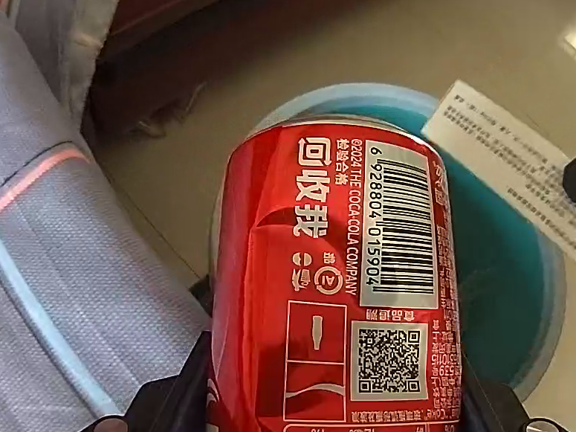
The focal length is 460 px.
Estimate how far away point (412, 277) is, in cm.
8.7
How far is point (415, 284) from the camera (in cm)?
8.7
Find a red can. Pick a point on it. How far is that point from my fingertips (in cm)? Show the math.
Where the fingertips would meet: at (321, 349), depth ≈ 13.1 cm
Red can: at (334, 389), depth ≈ 7.7 cm
Forward = object depth − fingertip depth = 7.7 − 13.1 = -5.4 cm
Right of the fingertips ≈ 0.2 cm
Down from the fingertips ≈ -0.7 cm
Total distance = √(forward² + right² + down²) = √((-5.4)² + 0.2² + (-0.7)²) = 5.4 cm
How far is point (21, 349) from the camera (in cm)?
14.2
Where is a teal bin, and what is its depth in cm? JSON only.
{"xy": [507, 268], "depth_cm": 32.7}
